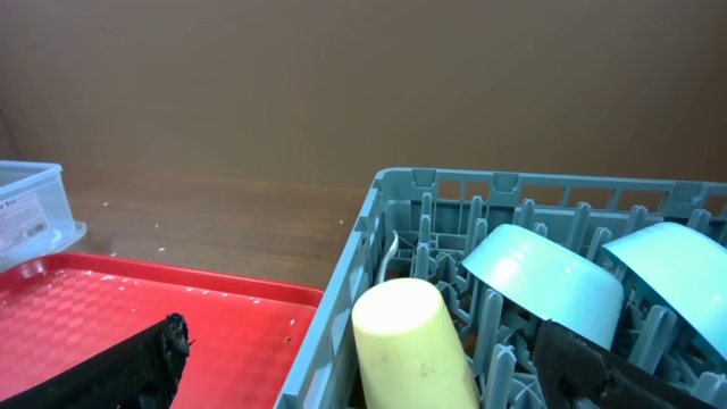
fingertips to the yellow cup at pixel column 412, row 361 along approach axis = 78 millimeters.
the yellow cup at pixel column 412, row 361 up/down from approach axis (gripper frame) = Down by 94 millimeters.
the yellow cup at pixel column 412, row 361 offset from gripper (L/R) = Right by 29 millimeters.
